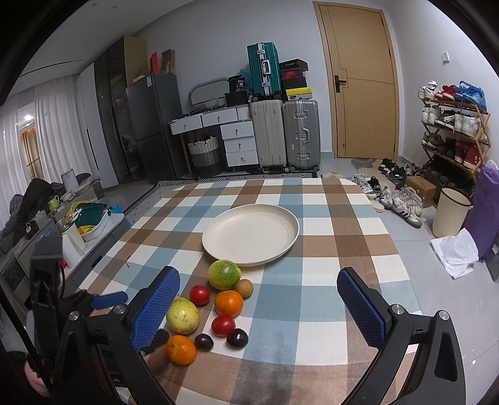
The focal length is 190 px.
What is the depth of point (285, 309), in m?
0.26
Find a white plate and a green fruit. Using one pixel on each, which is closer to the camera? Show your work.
White plate: pixel (253, 234), depth ≈ 42.2 cm
Green fruit: pixel (224, 273), depth ≈ 27.8 cm
Depths: 27.8 < 42.2
Answer: green fruit
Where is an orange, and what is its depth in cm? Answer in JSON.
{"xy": [181, 350], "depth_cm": 18.1}
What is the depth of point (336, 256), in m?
0.34
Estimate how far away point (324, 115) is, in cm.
203.3
